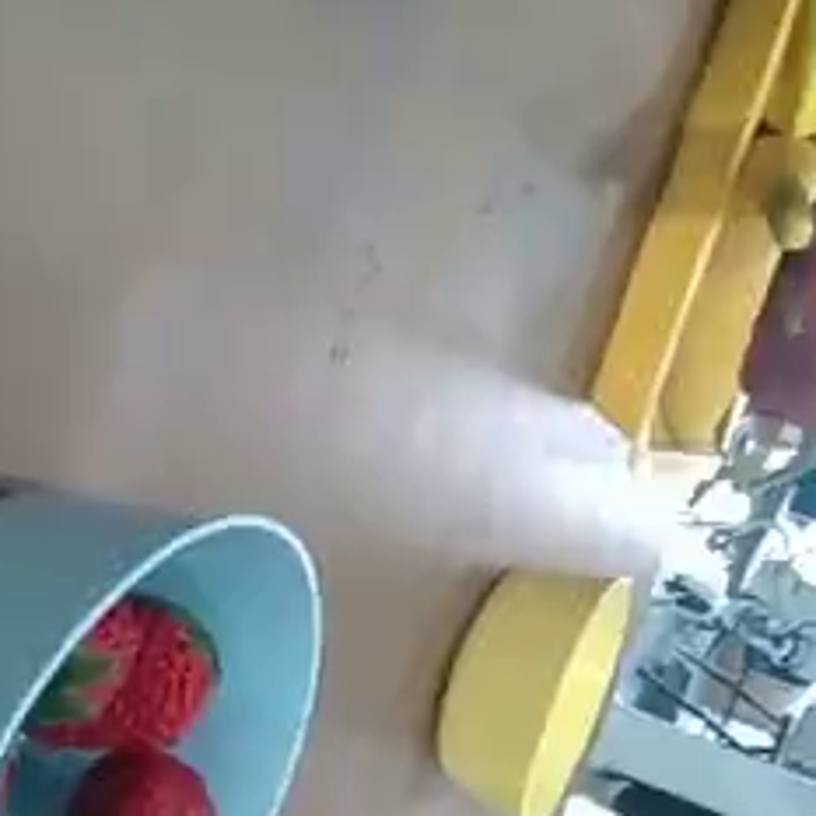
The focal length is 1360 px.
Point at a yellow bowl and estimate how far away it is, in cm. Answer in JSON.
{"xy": [534, 663], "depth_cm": 53.6}
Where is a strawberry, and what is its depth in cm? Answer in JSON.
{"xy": [145, 814], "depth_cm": 24.7}
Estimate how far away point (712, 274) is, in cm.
61.8
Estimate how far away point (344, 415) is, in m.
0.374
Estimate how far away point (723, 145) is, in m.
0.553
